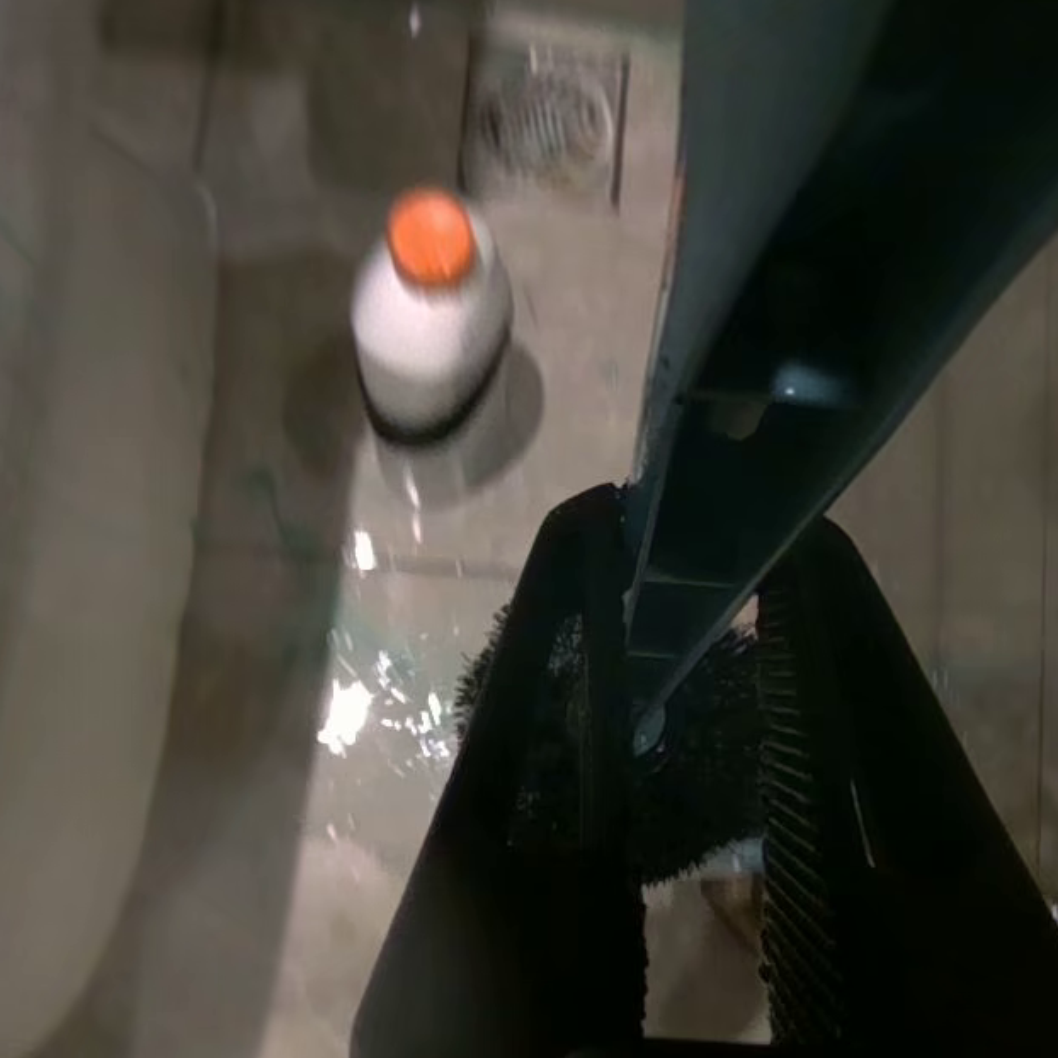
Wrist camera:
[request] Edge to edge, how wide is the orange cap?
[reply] about 3 cm
